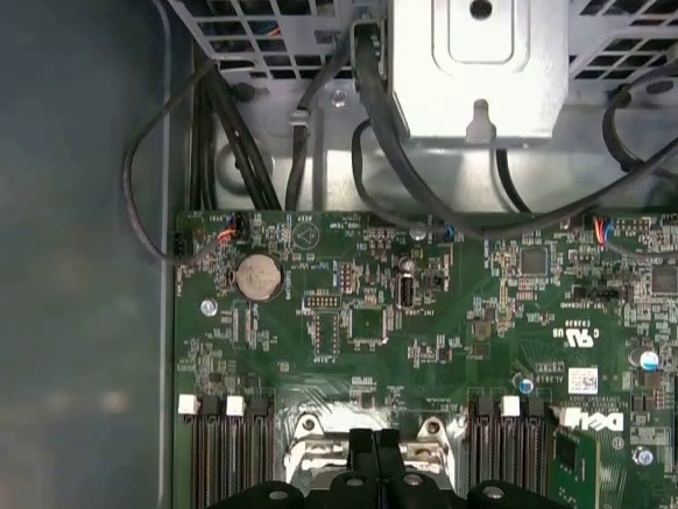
The scene depth at point (145, 499) is 7.4 inches.
As the crow flies, point (331, 4) to point (49, 203) is 4.3 inches.
For point (49, 203) versus point (675, 508), the deeper object is point (675, 508).
Point (213, 245) has a depth from the camera of 7.6 inches.
From where the picture was taken, point (331, 4) is about 6.2 inches away.
Seen from the camera, point (77, 316) lies at a depth of 5.7 inches.
